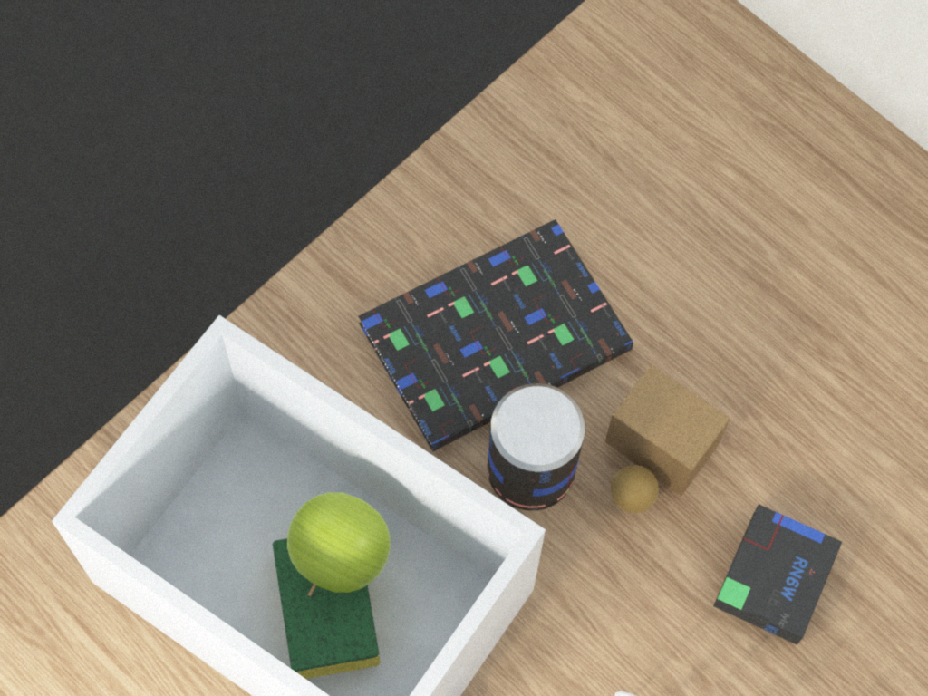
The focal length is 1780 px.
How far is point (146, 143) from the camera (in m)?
2.335
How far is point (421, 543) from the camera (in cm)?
147.2
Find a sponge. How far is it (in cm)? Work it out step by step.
Pixel: (323, 623)
Edges: (283, 610), (369, 596)
Size in the image = √((369 - 283)² + (610 - 596)²) = 87 px
Physical size ≈ 6.9 cm
Depth = focal length × physical size / size in the image = 1780 × 6.9 / 87 = 141.2 cm
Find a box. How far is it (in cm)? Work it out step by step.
Pixel: (778, 575)
Edges: (756, 626), (800, 523)
Size in the image = √((800 - 756)² + (626 - 523)²) = 112 px
Physical size ≈ 9.3 cm
Depth = focal length × physical size / size in the image = 1780 × 9.3 / 112 = 147.8 cm
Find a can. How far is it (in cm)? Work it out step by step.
Pixel: (535, 446)
Edges: (489, 440), (579, 453)
Size in the image = √((579 - 489)² + (453 - 440)²) = 91 px
Physical size ≈ 7.1 cm
Depth = focal length × physical size / size in the image = 1780 × 7.1 / 91 = 138.9 cm
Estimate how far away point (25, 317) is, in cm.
223.6
